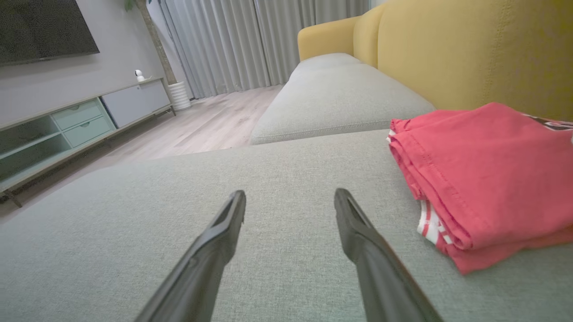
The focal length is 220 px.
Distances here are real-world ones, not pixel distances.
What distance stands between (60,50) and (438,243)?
9.679ft

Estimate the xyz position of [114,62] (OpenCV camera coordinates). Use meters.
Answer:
(-1.967, -1.326, 2.429)

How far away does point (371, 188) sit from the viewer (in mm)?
259

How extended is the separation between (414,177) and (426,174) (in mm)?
12

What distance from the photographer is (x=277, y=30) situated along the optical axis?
10.513 feet

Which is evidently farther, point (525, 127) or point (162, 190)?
point (162, 190)

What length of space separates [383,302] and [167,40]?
4346 millimetres

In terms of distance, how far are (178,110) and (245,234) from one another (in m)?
3.529

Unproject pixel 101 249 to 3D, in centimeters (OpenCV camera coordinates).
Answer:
(-22.7, 8.7, 26.2)

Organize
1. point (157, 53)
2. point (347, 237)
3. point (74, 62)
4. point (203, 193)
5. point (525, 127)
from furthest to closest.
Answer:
1. point (157, 53)
2. point (74, 62)
3. point (203, 193)
4. point (525, 127)
5. point (347, 237)

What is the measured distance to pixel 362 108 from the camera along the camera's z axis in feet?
2.018

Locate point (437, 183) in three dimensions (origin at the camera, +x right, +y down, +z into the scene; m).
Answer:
(0.131, 0.004, 0.190)

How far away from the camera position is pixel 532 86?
0.421 metres

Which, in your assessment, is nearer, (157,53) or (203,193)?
(203,193)

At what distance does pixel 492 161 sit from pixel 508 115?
0.243ft

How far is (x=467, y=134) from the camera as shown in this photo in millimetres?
215

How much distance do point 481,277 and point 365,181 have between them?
0.143 m

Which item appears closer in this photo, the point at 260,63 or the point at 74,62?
the point at 74,62

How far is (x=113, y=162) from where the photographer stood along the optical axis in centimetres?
178.9

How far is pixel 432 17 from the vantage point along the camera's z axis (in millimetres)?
623

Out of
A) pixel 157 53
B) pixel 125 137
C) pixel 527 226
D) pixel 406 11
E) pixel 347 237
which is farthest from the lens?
pixel 157 53

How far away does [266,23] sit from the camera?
3.174 m

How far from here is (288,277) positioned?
0.188 m
